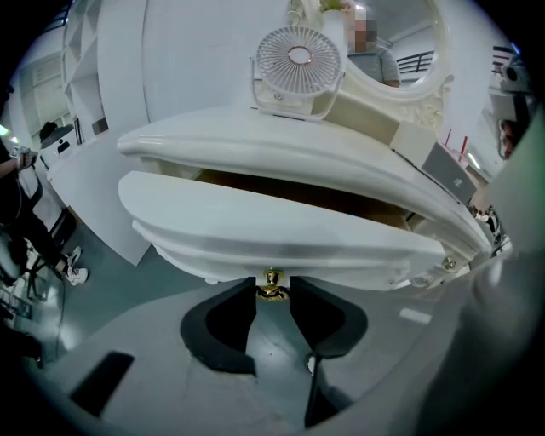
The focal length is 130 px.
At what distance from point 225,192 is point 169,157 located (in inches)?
3.14

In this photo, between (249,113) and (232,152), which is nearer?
(232,152)

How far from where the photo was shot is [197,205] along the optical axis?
3.80 inches

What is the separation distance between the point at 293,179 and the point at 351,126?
1.196 feet

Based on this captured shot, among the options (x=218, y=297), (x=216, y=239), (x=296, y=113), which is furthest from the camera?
(x=296, y=113)

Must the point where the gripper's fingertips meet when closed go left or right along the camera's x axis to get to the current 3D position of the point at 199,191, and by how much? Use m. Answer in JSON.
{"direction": "left", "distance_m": 0.070}

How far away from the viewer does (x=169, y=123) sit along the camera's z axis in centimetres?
13.6

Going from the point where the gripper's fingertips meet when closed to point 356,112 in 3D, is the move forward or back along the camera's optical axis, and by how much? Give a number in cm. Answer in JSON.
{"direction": "forward", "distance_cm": 14.1}

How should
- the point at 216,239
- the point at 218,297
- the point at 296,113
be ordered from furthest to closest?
the point at 296,113, the point at 216,239, the point at 218,297

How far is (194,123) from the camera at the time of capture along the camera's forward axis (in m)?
0.129

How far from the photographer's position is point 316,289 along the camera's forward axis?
2.77 inches

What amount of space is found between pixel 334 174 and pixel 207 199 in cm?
10.5

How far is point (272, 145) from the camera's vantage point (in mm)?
92

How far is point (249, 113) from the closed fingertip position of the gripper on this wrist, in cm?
26.0

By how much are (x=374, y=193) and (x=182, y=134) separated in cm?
19.4

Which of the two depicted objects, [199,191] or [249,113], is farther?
[249,113]

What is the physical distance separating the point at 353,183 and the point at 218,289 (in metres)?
0.130

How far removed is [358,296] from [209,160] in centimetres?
14.2

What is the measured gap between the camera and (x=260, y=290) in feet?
0.305

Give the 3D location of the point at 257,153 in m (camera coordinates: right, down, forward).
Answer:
(-0.011, -0.047, 0.091)

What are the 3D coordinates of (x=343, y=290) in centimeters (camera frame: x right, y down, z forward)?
(4.3, 4.5, 6.5)

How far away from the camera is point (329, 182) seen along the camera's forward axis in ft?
0.332

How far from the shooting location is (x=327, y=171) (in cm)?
9.4

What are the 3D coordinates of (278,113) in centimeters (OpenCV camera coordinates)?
(1.0, -18.0, 19.2)

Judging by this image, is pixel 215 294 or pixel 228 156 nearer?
pixel 215 294

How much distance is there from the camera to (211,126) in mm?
117

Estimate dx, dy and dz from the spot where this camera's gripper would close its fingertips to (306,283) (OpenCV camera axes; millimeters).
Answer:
(15, -7, -31)
